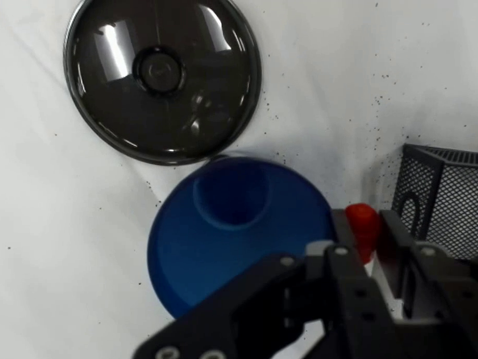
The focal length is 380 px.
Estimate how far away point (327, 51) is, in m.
0.260
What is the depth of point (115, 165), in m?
0.262
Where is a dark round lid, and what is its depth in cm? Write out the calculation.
Position in the image: (163, 66)
Edges: (67, 82), (260, 82)
Apparent size = 260 − 67 = 193 px
Actual size ≈ 12.0 cm
Distance = focal length × actual size ÷ apparent size = 380 × 12.0 ÷ 193 = 23.6 cm
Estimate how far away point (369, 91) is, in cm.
27.3
